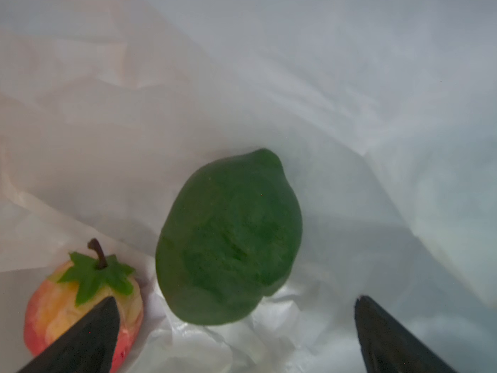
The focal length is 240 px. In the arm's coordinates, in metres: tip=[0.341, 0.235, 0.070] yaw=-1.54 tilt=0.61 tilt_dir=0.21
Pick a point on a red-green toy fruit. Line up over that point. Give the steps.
Red-green toy fruit: pixel (85, 280)
Where the gripper would land: (245, 290)
Offset right in the image ≈ -0.099 m
Offset up in the image ≈ -0.003 m
Image right, in the arm's axes = (cos(yaw), sin(yaw)) = (cos(-1.54), sin(-1.54)) = (0.031, -1.000)
Image up, in the arm's axes = (-sin(yaw), cos(yaw)) = (1.000, 0.031)
Move = offset right · image right + offset up · image up = -0.099 · (0.031, -1.000) + (-0.003) · (1.000, 0.031) = (-0.006, 0.099) m
New position = tip + move = (0.341, 0.235) + (-0.006, 0.099) = (0.335, 0.334) m
Length of the move = √((-0.006)² + 0.099²) = 0.099 m
Lined up to begin with (within 0.02 m)? 0.099 ≥ 0.02, so no
